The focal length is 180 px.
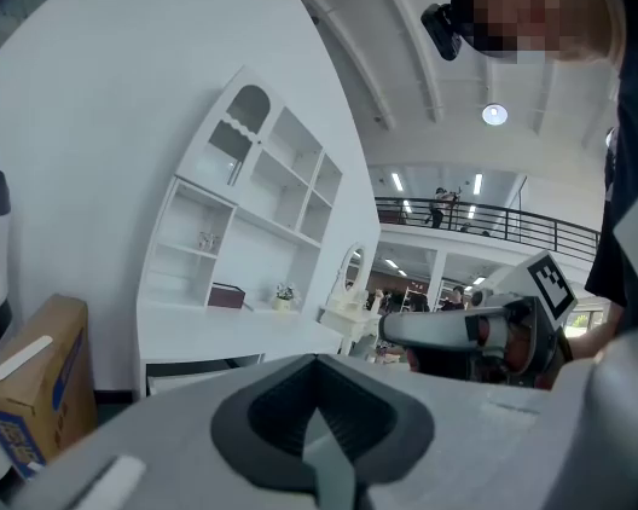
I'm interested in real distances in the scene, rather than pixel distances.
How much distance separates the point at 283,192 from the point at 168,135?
0.757 metres

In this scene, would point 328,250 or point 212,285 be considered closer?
point 212,285

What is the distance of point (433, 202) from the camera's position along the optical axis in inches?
175.71

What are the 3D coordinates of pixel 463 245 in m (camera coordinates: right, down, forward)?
(3.314, -0.238, 3.597)

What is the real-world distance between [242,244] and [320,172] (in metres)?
0.837

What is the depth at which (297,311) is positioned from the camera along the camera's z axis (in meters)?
1.256

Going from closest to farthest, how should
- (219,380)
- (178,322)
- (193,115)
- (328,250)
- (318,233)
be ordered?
(219,380), (178,322), (193,115), (318,233), (328,250)

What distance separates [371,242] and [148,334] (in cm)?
264.6

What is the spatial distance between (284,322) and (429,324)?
947mm

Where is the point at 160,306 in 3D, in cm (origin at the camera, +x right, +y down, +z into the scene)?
(-61.3, 19.3, 55.0)

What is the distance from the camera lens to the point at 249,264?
111.3cm

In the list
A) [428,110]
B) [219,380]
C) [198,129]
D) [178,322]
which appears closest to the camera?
[219,380]

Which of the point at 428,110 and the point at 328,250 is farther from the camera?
the point at 428,110

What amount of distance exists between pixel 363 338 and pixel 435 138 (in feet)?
19.261

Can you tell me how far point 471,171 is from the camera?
4316 millimetres

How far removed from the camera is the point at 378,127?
497.7 centimetres

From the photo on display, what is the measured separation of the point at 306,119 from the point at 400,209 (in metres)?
4.558

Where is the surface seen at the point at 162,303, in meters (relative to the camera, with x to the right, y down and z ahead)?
(-0.617, 0.188, 0.569)

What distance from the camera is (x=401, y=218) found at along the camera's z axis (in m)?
4.949

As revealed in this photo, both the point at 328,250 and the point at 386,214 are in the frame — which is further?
the point at 386,214

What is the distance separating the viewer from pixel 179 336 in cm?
43.3

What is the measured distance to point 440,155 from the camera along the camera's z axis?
443.5 cm

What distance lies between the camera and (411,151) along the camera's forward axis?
478.2cm
